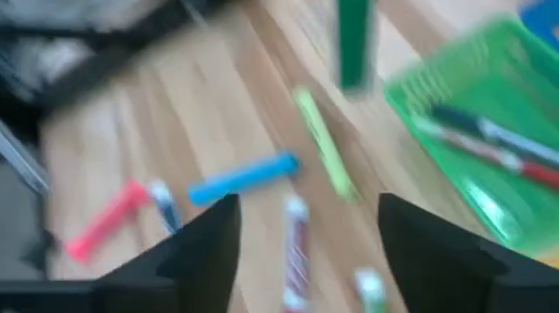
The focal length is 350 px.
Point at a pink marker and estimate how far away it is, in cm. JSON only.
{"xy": [131, 197], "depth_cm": 40.0}
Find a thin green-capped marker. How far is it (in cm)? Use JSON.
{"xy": [329, 152], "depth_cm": 32.3}
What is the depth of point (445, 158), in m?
0.297
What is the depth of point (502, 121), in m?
0.289
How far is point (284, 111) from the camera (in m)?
0.378
